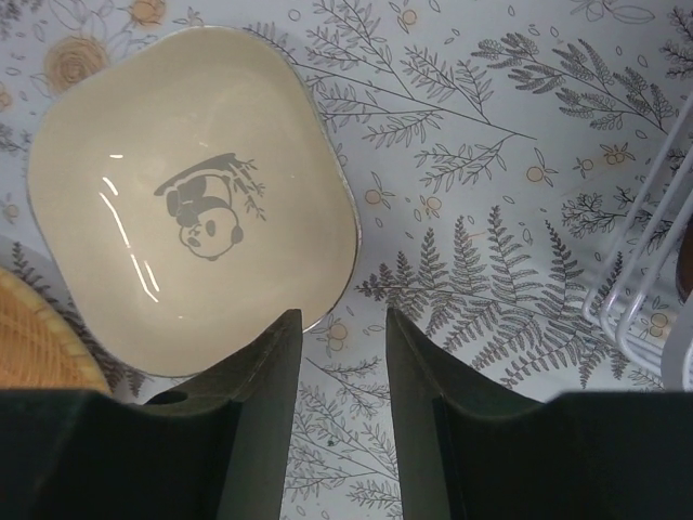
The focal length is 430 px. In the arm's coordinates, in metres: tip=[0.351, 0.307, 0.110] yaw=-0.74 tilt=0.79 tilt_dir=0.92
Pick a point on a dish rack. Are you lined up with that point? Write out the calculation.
Dish rack: at (667, 362)
Spot straight below the gripper: (359, 284)
Gap right in the picture ≈ 0.099 m
Gap up in the picture ≈ -0.007 m
Picture right, in the arm's axes = (cos(yaw), sin(yaw)) = (cos(-0.74), sin(-0.74)) = (0.738, -0.674)
Picture up, in the arm's axes = (-sin(yaw), cos(yaw)) = (0.674, 0.738)
Move = gap right × picture right + gap up × picture up = 0.099 × (0.738, -0.674) + (-0.007) × (0.674, 0.738) = (0.068, -0.072) m
New position = tip + move = (0.351, 0.307) + (0.068, -0.072) = (0.419, 0.235) m
Length of the move = √(0.068² + (-0.072)²) = 0.099 m
Lined up (within 0.02 m)? 0.099 ≥ 0.02, so no
